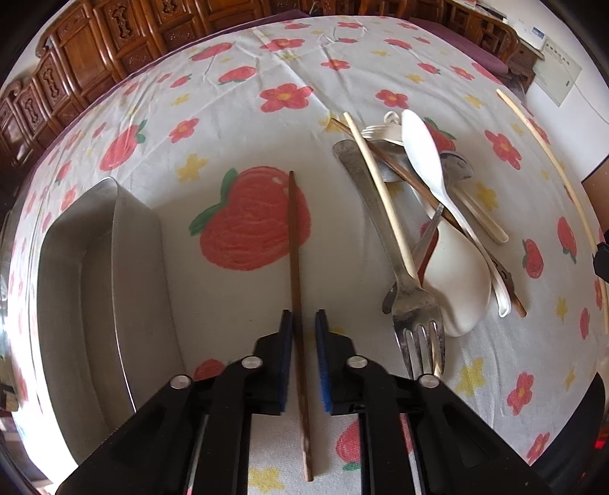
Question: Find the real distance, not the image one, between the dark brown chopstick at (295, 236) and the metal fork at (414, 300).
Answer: I'd say 0.08 meters.

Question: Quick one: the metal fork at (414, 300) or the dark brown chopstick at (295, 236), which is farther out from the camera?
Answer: The dark brown chopstick is further.

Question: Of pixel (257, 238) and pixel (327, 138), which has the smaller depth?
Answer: Pixel (257, 238) is closer.

